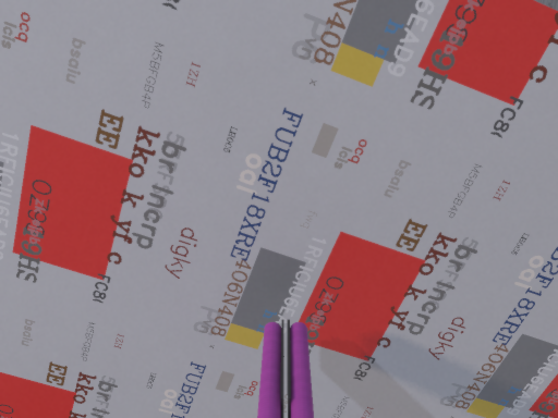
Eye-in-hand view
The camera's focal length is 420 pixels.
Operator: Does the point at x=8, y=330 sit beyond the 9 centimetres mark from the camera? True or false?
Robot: true
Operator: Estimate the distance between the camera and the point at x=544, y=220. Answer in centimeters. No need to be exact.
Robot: I'd estimate 11 centimetres.
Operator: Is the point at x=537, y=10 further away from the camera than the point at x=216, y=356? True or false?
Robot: false
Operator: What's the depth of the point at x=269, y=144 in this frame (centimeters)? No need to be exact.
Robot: 10 centimetres.
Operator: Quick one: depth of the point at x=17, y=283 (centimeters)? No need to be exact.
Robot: Roughly 12 centimetres from the viewpoint.
